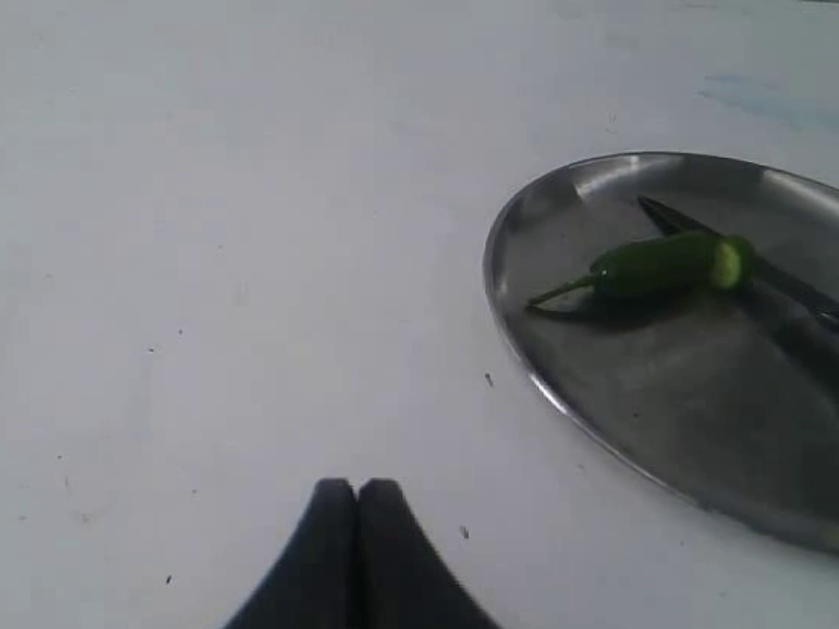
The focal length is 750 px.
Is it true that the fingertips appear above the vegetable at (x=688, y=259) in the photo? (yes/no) No.
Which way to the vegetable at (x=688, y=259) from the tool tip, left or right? Pretty sure it's right.
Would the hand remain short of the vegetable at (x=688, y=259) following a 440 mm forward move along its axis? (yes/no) No
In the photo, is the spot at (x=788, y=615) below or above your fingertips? In the photo, the spot at (x=788, y=615) is below the fingertips.
